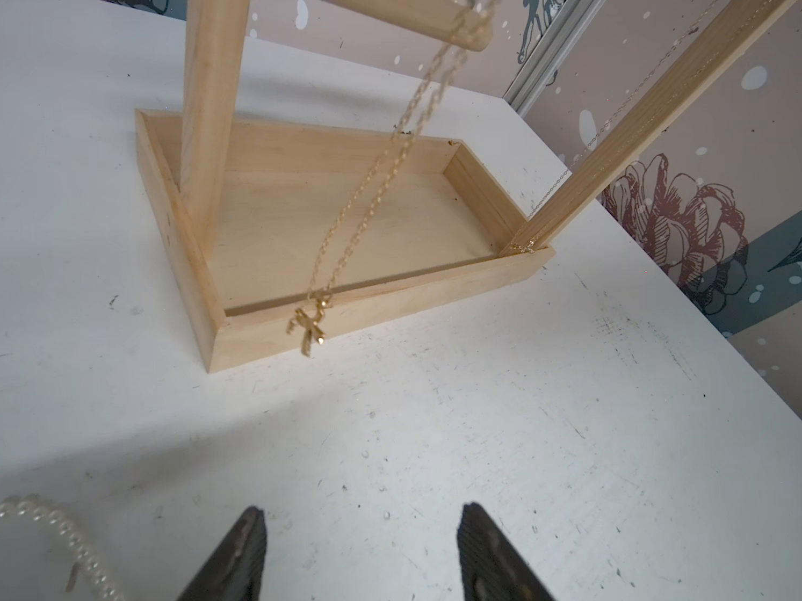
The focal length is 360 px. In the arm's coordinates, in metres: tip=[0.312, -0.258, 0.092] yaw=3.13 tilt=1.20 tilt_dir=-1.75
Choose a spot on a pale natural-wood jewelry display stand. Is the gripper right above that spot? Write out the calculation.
Pale natural-wood jewelry display stand: at (251, 186)
Going straight down, the gripper lands at: (285, 564)
Error right in the picture ≈ -0.058 m
Error up in the picture ≈ 0.215 m
Picture right, in the arm's axes = (cos(yaw), sin(yaw)) = (cos(3.13), sin(3.13)) = (-1.000, 0.012)
Picture up, in the arm's axes = (-sin(yaw), cos(yaw)) = (-0.012, -1.000)
Move = error right * picture right + error up * picture up = -0.058 * (-1.000, 0.012) + 0.215 * (-0.012, -1.000) = (0.055, -0.216) m
New position = tip + move = (0.312, -0.258) + (0.055, -0.216) = (0.367, -0.474) m
Length of the move = sqrt(0.055^2 + (-0.216)^2) = 0.223 m
Lined up (within 0.02 m)? 0.223 >= 0.02, so no
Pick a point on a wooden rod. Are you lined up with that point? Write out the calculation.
Wooden rod: at (651, 122)
Going straight down, the gripper lands at: (285, 564)
Error right in the picture ≈ 0.178 m
Error up in the picture ≈ 0.223 m
Picture right, in the arm's axes = (cos(yaw), sin(yaw)) = (cos(3.13), sin(3.13)) = (-1.000, 0.012)
Picture up, in the arm's axes = (-sin(yaw), cos(yaw)) = (-0.012, -1.000)
Move = error right * picture right + error up * picture up = 0.178 * (-1.000, 0.012) + 0.223 * (-0.012, -1.000) = (-0.181, -0.221) m
New position = tip + move = (0.312, -0.258) + (-0.181, -0.221) = (0.131, -0.479) m
Length of the move = sqrt((-0.181)^2 + (-0.221)^2) = 0.286 m
Lined up (within 0.02 m)? 0.286 >= 0.02, so no
